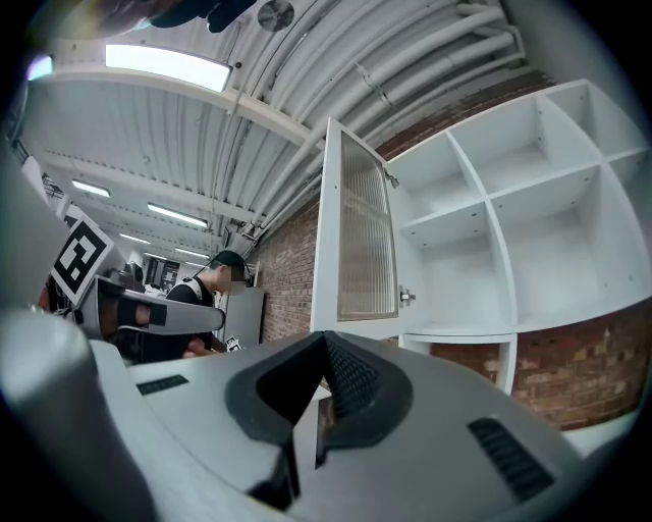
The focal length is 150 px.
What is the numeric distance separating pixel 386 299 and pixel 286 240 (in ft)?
6.042

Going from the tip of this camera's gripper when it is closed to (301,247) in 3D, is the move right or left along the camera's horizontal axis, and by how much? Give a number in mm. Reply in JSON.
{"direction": "left", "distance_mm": 268}

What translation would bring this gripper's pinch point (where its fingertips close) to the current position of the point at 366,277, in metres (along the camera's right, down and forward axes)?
(0.087, -0.014, 0.196)

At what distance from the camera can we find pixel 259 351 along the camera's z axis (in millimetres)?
77

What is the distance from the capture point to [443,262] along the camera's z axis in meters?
0.498

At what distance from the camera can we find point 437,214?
0.360m

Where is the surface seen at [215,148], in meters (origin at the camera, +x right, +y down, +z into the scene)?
(-1.326, -1.318, 1.367)

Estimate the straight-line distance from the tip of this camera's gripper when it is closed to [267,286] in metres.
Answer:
2.322

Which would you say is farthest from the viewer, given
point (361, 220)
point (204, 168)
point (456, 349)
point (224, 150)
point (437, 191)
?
point (204, 168)

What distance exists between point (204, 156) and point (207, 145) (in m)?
0.213

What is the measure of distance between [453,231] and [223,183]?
106.25 inches

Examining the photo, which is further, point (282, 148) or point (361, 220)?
point (282, 148)

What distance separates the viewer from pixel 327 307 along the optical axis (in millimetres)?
226

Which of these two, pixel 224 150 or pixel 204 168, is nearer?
pixel 224 150

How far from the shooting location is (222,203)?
2358 millimetres

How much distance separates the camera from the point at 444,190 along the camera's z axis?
0.539m

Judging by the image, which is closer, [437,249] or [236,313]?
[437,249]

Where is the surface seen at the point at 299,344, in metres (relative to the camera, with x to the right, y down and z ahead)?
(-0.018, 0.056, 0.093)

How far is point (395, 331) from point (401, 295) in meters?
0.103

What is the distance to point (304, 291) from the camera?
138.9cm

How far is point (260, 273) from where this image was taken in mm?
2675

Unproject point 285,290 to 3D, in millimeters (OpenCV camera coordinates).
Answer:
(-459, 357, 1690)

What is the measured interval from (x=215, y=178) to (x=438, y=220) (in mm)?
2614

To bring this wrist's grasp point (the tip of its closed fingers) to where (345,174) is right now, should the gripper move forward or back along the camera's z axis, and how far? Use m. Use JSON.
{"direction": "forward", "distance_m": 0.242}

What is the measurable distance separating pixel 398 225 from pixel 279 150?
1693mm

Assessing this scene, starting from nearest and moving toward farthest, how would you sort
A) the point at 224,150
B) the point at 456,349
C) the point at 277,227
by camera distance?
the point at 456,349 → the point at 224,150 → the point at 277,227

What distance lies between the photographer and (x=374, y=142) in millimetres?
1042
